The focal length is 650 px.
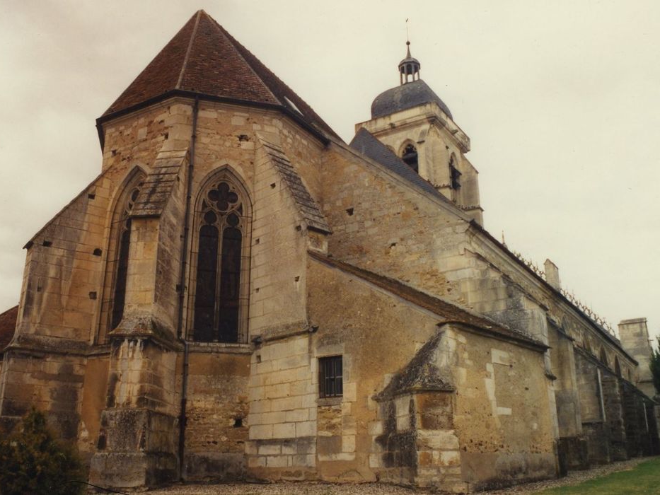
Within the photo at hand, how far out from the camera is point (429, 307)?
11146mm

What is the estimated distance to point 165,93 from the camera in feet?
45.5

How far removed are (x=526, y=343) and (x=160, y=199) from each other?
750cm

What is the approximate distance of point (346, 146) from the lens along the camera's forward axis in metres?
16.3

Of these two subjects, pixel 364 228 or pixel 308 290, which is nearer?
pixel 308 290

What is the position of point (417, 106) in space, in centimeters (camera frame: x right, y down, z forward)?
(426, -691, 3180)

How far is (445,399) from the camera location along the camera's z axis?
386 inches

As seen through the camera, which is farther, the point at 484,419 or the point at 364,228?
the point at 364,228

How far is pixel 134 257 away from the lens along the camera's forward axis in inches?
462

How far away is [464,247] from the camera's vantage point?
13.6 m

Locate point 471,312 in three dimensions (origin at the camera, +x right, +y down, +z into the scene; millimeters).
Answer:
(2837, 1299, 13053)

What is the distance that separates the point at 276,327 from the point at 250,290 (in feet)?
4.11

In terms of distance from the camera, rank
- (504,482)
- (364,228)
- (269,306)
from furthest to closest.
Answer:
(364,228) > (269,306) > (504,482)

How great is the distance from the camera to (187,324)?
12727 mm

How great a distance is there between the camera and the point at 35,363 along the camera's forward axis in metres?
12.2

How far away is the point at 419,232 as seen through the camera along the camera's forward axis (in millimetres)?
14340

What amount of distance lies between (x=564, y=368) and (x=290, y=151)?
8.01 metres

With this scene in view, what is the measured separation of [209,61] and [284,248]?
548 centimetres

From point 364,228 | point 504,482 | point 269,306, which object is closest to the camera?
point 504,482

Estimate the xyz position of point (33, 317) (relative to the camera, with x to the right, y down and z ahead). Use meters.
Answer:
(-5.78, 1.36, 12.52)

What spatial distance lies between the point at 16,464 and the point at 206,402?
4.77 m

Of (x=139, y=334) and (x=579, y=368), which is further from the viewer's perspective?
(x=579, y=368)

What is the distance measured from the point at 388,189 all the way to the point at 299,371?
5265 mm
